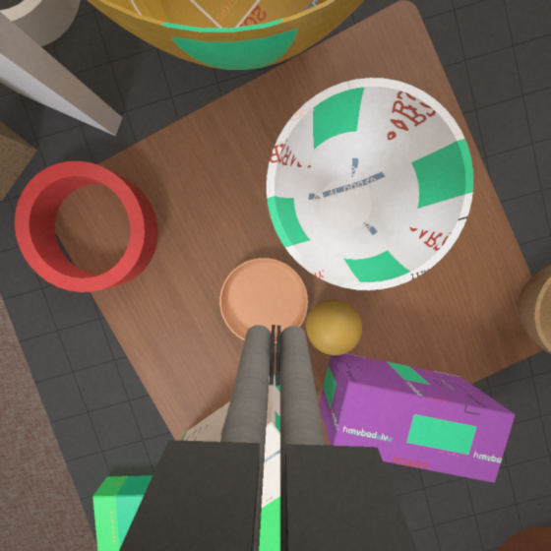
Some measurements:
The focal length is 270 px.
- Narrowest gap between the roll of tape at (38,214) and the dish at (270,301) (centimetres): 6.5
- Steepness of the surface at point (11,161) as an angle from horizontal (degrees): 90
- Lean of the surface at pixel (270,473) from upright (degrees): 90
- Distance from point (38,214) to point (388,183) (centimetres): 27.1
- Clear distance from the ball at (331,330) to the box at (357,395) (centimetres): 0.6
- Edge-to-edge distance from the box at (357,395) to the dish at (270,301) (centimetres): 3.7
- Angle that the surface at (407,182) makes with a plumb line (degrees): 36
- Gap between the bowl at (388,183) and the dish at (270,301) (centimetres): 2.8
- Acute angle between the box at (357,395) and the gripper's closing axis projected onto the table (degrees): 10
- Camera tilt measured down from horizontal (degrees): 85
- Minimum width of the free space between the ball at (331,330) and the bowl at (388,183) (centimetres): 2.6
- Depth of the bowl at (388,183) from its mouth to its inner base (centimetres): 5.7
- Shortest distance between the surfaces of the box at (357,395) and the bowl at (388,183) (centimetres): 6.2
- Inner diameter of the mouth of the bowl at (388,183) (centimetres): 11.7
